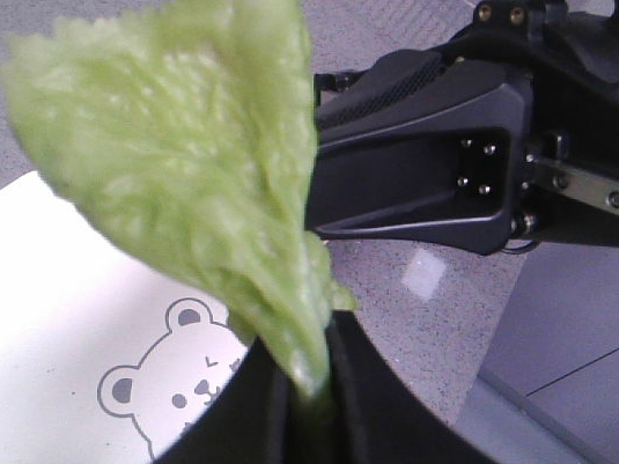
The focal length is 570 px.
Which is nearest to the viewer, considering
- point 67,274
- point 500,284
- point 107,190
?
point 107,190

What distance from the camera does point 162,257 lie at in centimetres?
9.9

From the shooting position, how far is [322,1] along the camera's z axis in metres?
0.758

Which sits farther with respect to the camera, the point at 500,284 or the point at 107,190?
the point at 500,284

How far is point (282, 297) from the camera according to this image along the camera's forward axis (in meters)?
0.098

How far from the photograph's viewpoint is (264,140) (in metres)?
0.104

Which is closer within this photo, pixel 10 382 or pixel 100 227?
pixel 100 227

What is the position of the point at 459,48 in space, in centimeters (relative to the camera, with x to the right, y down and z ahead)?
(4.8, -5.8, 18.1)

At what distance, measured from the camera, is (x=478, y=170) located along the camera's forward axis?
6.61 inches

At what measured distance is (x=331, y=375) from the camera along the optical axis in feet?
0.319

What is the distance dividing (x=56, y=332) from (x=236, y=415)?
1.198 feet

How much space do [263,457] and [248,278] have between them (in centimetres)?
3.5

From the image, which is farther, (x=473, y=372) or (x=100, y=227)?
(x=473, y=372)

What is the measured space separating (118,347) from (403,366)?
228 millimetres

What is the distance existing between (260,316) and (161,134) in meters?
0.037

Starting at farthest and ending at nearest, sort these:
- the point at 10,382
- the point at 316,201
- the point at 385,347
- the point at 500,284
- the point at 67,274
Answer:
1. the point at 500,284
2. the point at 385,347
3. the point at 67,274
4. the point at 10,382
5. the point at 316,201

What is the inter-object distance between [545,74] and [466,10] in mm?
783

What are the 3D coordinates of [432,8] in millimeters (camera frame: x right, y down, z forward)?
(182, -331, 842)

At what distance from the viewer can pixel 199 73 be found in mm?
106

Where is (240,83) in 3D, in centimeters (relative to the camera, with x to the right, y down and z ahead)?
(-1.3, -2.8, 10.7)

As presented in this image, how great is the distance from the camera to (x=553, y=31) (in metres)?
0.176

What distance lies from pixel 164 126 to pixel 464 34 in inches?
4.77

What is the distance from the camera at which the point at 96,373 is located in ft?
1.303
